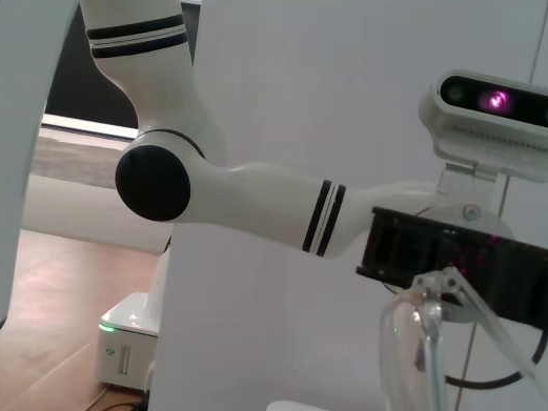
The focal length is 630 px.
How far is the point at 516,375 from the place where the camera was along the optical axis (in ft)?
2.722

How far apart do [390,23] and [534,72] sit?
0.608ft

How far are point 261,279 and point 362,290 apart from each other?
0.457 feet

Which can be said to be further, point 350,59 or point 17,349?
point 17,349

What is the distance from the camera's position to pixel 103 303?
3068 mm

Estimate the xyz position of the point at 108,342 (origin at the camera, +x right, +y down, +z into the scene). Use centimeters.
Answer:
(-58.7, 48.6, 228.4)

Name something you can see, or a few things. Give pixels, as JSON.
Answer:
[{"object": "glasses", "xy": [423, 362]}]

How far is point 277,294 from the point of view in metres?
0.883

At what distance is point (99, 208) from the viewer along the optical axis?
461.1 cm

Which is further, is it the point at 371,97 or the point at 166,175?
the point at 371,97

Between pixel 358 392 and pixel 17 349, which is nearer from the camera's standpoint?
pixel 358 392

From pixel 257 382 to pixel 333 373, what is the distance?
111 mm

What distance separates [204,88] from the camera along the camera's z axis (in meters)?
0.864

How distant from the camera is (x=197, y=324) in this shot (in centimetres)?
91.5

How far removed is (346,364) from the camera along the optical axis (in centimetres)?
87.5

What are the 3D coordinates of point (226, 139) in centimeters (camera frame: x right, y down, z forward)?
(-6.5, -9.1, 86.8)

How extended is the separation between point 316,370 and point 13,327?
2170 millimetres

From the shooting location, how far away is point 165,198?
0.468 meters
